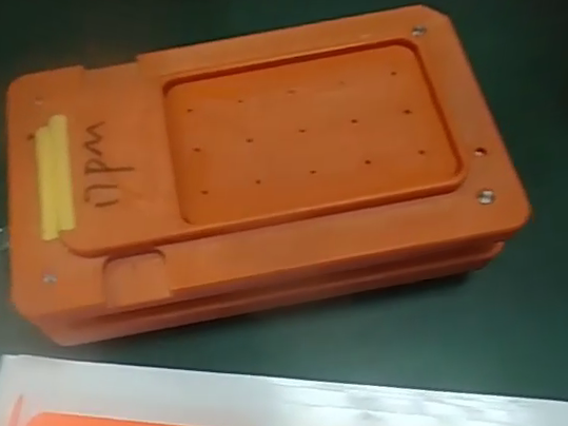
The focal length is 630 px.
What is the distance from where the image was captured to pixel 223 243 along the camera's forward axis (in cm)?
24.1

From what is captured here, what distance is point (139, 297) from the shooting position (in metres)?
0.24

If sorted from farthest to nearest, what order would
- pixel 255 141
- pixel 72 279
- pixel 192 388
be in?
pixel 192 388 → pixel 255 141 → pixel 72 279

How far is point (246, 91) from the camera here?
0.27 metres

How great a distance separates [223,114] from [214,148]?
0.055 ft

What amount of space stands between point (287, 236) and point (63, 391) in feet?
0.45

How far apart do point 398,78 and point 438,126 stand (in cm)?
2.8

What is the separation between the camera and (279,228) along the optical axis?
0.803 ft

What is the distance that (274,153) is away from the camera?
25.5 cm

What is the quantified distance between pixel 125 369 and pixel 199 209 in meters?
0.11

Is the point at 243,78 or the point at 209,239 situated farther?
the point at 243,78

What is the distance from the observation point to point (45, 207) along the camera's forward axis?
0.792 feet

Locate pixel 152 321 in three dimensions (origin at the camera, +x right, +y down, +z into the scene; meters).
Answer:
(-0.057, 0.046, 0.264)

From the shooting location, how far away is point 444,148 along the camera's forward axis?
0.840 ft

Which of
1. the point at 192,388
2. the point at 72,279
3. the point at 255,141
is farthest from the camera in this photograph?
the point at 192,388

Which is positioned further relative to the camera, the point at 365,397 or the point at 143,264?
the point at 365,397

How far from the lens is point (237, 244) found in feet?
0.79

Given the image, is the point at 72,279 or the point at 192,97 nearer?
the point at 72,279

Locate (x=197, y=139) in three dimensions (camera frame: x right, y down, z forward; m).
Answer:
(-0.036, -0.030, 0.254)

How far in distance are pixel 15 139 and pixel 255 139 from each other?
10.2 cm

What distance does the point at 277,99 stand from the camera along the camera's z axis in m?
0.27

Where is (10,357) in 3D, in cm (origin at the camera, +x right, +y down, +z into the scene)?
(-12.8, 6.8, 28.1)

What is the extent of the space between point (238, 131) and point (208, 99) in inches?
0.80
